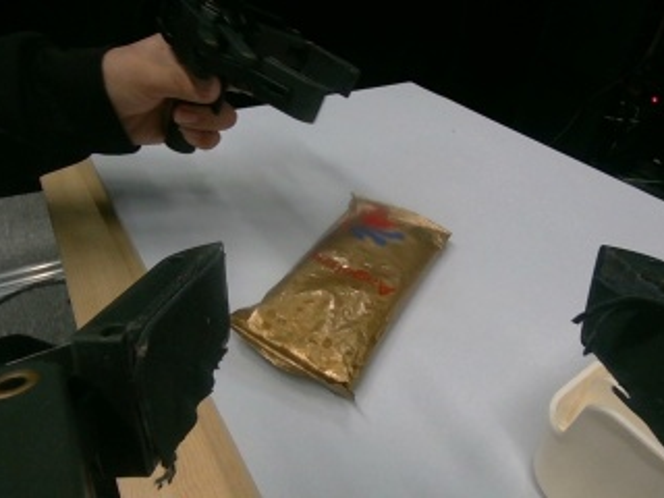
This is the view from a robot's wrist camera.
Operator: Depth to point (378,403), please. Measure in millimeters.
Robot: 263
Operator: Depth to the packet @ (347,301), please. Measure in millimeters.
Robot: 296
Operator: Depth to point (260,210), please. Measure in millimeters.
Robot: 422
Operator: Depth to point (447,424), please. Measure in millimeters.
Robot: 254
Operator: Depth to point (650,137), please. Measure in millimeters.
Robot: 1765
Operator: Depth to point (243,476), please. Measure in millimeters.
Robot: 240
